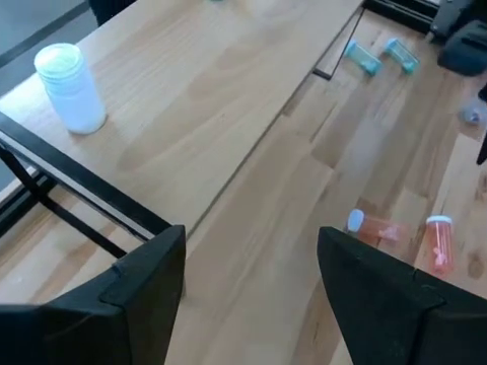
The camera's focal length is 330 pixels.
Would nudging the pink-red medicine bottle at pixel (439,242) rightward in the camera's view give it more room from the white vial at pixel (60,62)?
Yes.
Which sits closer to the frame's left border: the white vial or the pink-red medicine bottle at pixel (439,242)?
The white vial.
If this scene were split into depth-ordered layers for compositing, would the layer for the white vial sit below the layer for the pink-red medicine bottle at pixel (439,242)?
No.
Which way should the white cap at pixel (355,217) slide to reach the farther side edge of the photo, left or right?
Left.
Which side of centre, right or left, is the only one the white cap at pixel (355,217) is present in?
Right.
